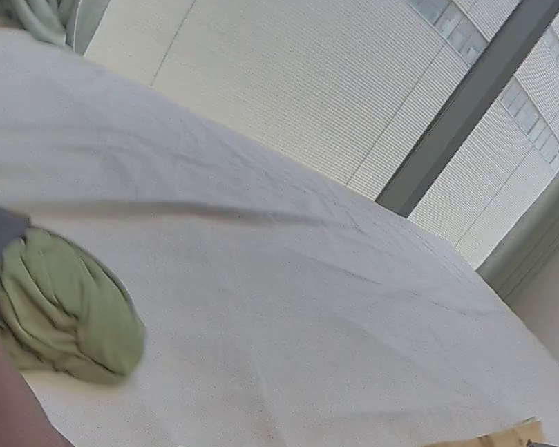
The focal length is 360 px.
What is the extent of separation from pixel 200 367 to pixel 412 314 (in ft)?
1.464

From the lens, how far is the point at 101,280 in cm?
25.6

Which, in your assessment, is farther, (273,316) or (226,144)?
(226,144)

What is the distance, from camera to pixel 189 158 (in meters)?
0.676

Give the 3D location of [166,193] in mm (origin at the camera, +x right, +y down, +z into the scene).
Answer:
(-156, -43, 500)

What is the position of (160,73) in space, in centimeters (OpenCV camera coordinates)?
(-38.4, -47.6, 111.1)

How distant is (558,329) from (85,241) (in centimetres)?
224.9

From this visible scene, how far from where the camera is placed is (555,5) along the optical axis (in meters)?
1.124

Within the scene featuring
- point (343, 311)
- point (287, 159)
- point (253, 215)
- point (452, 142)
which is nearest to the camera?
point (343, 311)

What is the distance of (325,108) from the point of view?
1.315 meters

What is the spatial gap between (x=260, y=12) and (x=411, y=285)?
0.956m

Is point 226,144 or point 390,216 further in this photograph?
point 390,216

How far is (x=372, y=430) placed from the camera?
30.6 centimetres

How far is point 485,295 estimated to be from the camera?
1.119 meters

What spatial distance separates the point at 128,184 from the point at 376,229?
2.400 ft

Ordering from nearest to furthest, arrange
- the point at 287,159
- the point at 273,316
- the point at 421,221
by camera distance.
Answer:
the point at 273,316 < the point at 287,159 < the point at 421,221

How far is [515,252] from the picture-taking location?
5.406 feet

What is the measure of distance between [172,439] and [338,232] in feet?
2.016

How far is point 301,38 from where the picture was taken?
116.4cm

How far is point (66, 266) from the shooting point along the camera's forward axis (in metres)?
0.245

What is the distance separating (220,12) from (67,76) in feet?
1.818

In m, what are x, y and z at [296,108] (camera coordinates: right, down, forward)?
(0.055, -0.418, 1.287)

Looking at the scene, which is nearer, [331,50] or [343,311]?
[343,311]
